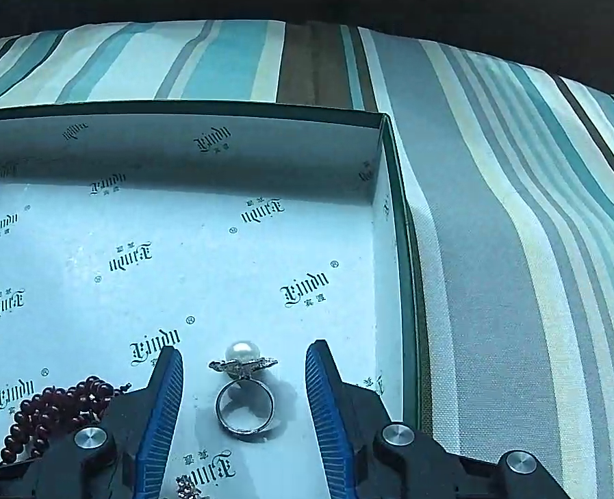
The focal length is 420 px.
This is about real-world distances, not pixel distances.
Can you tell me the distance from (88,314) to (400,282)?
0.115 meters

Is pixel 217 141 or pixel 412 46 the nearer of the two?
pixel 217 141

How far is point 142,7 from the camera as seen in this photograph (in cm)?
42.1

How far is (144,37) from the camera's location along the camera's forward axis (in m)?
0.294

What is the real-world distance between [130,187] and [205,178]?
36 mm

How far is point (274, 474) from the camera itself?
0.117m

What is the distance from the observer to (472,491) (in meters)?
0.070

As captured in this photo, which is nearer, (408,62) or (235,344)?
(235,344)

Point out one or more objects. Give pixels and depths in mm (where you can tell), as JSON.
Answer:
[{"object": "beads", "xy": [55, 411], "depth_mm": 109}, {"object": "pearl ring", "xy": [245, 391]}]

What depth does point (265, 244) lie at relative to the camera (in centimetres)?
17.0

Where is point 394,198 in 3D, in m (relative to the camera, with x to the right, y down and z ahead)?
(0.032, -0.019, 0.151)

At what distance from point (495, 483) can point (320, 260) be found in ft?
0.364

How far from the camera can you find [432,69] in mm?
313

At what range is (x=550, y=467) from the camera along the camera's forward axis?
0.121 m

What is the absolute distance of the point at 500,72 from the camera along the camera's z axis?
32.8 cm

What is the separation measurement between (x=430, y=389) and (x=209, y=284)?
9.1 cm

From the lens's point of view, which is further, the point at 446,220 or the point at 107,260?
the point at 446,220

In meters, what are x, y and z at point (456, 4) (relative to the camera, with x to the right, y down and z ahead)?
(0.186, -0.285, 0.412)
